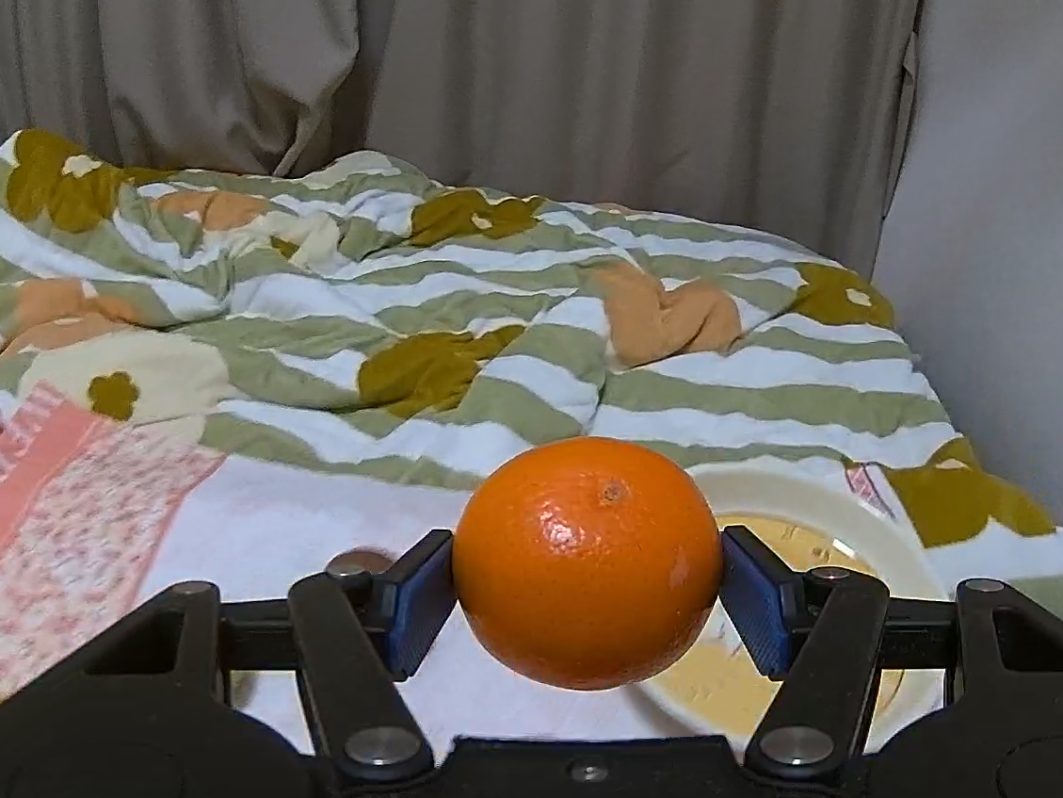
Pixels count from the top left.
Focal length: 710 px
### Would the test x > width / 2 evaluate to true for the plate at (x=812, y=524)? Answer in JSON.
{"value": "yes"}

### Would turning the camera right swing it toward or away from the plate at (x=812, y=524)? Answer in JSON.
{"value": "toward"}

